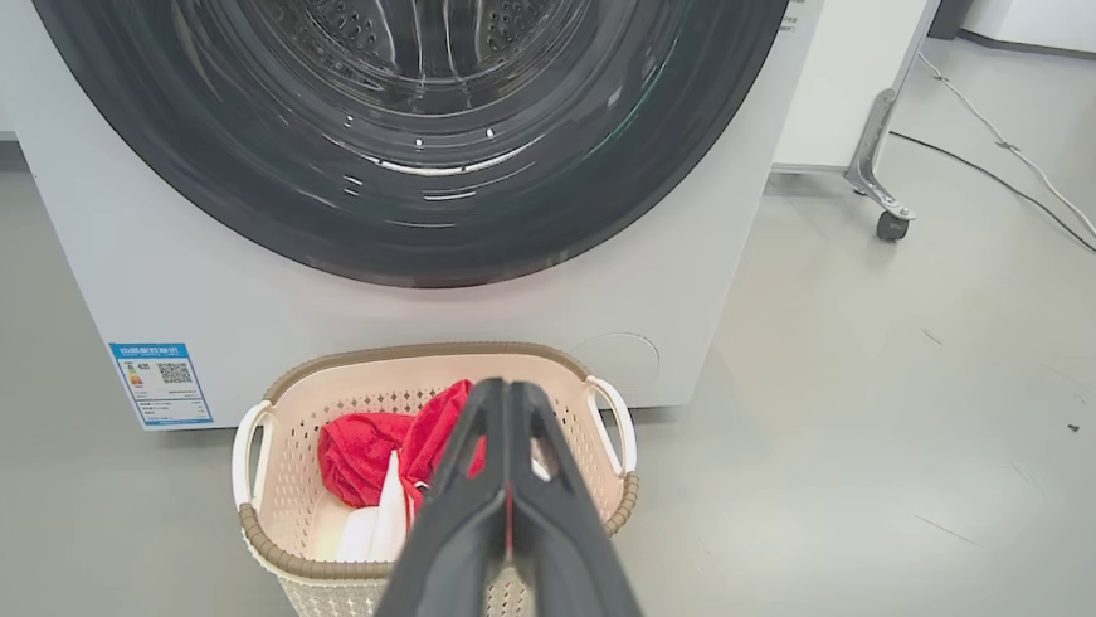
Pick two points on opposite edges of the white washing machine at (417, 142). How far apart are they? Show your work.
Real size ≈ 56.6 cm
Opposite edges: (20, 142), (775, 142)
Size in pixels = 775 − 20 = 755 px
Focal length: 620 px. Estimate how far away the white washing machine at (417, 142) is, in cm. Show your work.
Distance = focal length × real size ÷ size in pixels = 620 × 56.6 ÷ 755 = 46.5 cm
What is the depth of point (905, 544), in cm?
60.5
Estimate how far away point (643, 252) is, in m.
0.549
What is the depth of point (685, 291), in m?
0.585
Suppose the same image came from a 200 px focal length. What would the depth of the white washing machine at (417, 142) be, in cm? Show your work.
Distance = focal length × real size ÷ size in pixels = 200 × 56.6 ÷ 755 = 15.0 cm
